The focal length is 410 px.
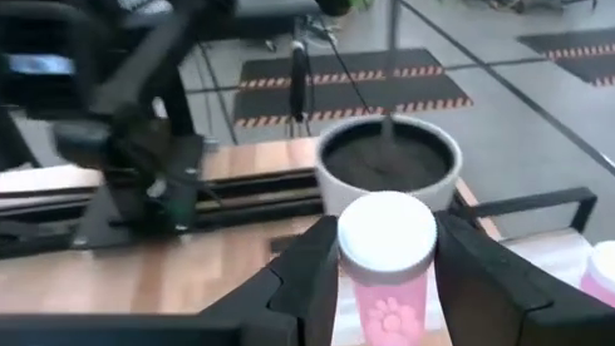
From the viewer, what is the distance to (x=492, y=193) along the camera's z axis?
1734 millimetres

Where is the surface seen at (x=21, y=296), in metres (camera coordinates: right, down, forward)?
(-0.286, 0.124, 0.437)

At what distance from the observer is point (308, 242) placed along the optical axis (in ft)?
0.285

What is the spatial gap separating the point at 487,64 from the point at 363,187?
287.8 cm

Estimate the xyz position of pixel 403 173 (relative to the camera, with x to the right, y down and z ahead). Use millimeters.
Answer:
(87, 0, 361)

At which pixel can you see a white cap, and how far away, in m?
(387,275), 0.104 m

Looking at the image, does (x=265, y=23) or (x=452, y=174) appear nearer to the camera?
(x=452, y=174)

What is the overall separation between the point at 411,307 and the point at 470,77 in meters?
2.852

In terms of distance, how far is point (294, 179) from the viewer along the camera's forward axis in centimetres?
53.0

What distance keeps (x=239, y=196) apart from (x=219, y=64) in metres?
2.703

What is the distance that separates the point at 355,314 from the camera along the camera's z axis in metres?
0.220

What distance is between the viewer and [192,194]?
506mm

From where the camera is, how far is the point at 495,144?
6.666ft

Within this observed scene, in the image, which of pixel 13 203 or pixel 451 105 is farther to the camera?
pixel 451 105

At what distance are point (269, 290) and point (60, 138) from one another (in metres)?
0.399

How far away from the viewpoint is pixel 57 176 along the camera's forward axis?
58.2 cm

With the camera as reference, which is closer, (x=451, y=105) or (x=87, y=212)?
(x=87, y=212)

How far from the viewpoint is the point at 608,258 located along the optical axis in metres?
0.162
